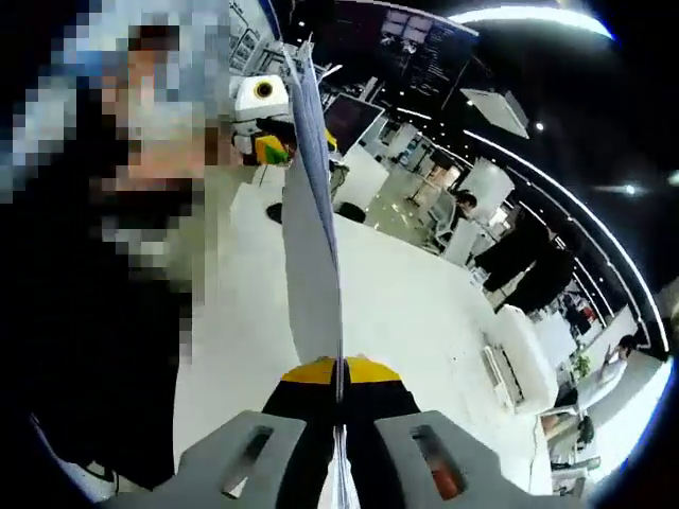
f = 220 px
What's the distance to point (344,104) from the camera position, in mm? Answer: Approximately 756mm.
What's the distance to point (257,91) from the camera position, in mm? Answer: Approximately 211mm.
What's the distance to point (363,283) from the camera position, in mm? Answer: Approximately 538mm.
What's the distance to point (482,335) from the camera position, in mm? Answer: Approximately 670mm.
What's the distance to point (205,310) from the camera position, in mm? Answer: Approximately 284mm.
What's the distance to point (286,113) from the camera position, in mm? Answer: Approximately 245mm.
